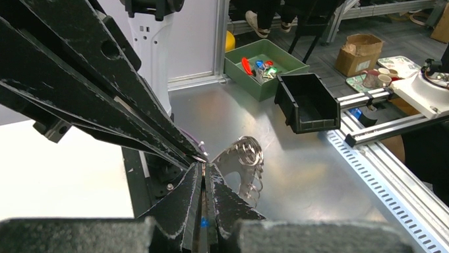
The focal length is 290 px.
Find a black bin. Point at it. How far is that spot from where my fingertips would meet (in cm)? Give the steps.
Where the fingertips would meet: pixel (205, 169), depth ≈ 14.9 cm
Black bin: pixel (310, 108), depth ≈ 81.0 cm
Ahead = object depth − fingertip depth = 81.0 − 14.9 = 66.1 cm
Right of the fingertips ≈ 29.2 cm
Down from the fingertips ≈ -9.3 cm
Straight-line distance = √(ahead² + right² + down²) = √(66.1² + 29.2² + (-9.3)²) = 72.9 cm
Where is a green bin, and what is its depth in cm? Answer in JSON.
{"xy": [262, 50], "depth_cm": 99.5}
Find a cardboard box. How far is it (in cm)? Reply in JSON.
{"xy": [361, 50], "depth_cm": 247.8}
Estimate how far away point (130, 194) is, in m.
0.60
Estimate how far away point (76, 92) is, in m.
0.13
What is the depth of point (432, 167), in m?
0.82
